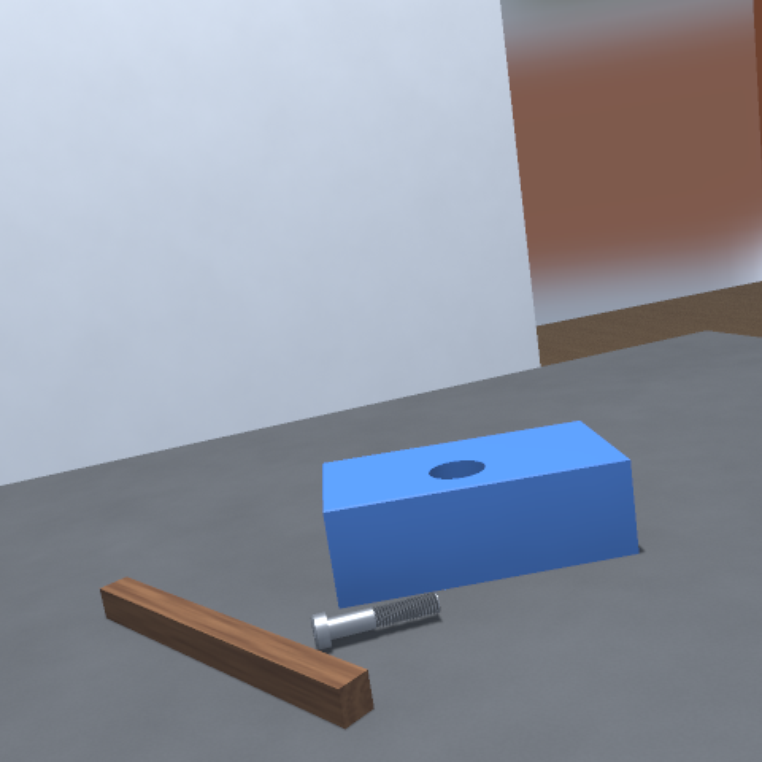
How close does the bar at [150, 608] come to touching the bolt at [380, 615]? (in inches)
0.4 inches
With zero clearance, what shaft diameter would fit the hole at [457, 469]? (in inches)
0.7 inches
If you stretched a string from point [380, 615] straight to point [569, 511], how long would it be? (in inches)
2.5 inches
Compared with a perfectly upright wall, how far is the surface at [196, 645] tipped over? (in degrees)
0 degrees
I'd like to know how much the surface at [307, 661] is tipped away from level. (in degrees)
0 degrees
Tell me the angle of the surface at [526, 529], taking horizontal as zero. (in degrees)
90 degrees
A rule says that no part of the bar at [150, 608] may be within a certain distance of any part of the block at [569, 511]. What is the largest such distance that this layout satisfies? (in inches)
1.2 inches
